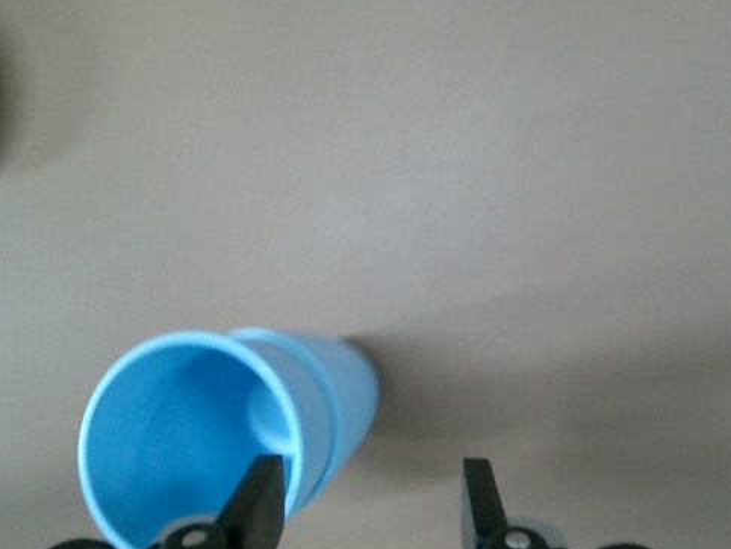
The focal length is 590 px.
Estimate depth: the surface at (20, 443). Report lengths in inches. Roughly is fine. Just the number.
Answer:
16
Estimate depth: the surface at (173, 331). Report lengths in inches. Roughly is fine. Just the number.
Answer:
14
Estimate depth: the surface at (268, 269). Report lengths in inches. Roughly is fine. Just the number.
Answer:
14
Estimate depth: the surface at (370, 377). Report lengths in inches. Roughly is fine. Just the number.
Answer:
12
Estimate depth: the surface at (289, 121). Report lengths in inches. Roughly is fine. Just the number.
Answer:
13
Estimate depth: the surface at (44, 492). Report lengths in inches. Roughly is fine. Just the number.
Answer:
15
